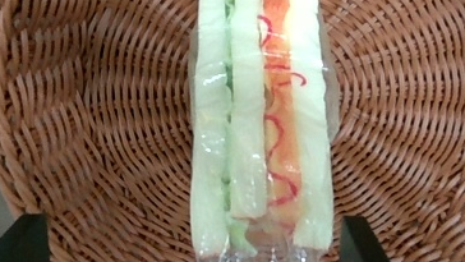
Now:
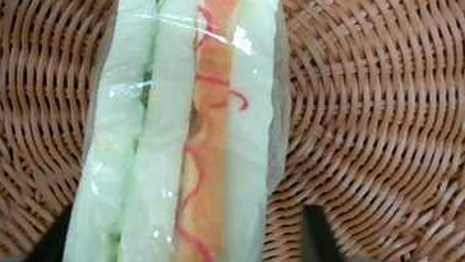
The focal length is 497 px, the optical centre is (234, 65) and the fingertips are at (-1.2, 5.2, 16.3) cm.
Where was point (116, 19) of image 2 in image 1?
[199, 32]
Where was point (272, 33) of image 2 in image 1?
[316, 29]
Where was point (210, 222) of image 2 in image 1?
[292, 163]
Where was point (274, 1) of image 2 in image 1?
[314, 6]
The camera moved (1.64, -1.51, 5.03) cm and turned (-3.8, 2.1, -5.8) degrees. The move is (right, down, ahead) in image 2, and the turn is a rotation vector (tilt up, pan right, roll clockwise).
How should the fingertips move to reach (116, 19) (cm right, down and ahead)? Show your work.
Same point in image 1: (199, 32)
Lens distortion: small
Without the rotation = (199, 32) rotated by (3.8, -2.1, 5.8) degrees = (186, -6)
Disparity in x = 186 − 116 = 70 px
Pixels from centre = 186 − 234 = -48 px
Depth = (focal length × move right − pixels from centre × move ahead) / disparity = (497 × 1.64 − (-48) × 5.03) / 70 = (815.08 − (-241.44)) / 70 = 1056.52 / 70 = 15.1 cm
Right of the camera = (x − centre x) × depth / focal length = (116 − 234) × 15.1 / 497 = -3.6 cm
Down from the camera = (y − centre y) × depth / focal length = (19 − 65) × 15.1 / 497 = -1.4 cm
Offset = (right, down, depth) − fingertips = (-3.6, -1.4, 15.1) − (-1.2, 5.2, 16.3) = (-2.4, -6.6, -1.2) cm
Between the fingers? no
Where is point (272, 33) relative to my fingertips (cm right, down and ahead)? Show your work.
Same point in image 1: (316, 29)
Lens distortion: small
Without the rotation = (316, 29) rotated by (3.8, -2.1, 5.8) degrees = (303, 4)
Disparity in x = 303 − 272 = 31 px
Pixels from centre = 303 − 234 = 69 px
Depth = (focal length × move right − pixels from centre × move ahead) / disparity = (497 × 1.64 − 69 × 5.03) / 31 = (815.08 − 347.07) / 31 = 468.01 / 31 = 15.1 cm
Right of the camera = (x − centre x) × depth / focal length = (272 − 234) × 15.1 / 497 = 1.2 cm
Down from the camera = (y − centre y) × depth / focal length = (33 − 65) × 15.1 / 497 = -1.0 cm
Offset = (right, down, depth) − fingertips = (1.2, -1.0, 15.1) − (-1.2, 5.2, 16.3) = (2.4, -6.2, -1.2) cm
Between the fingers? no
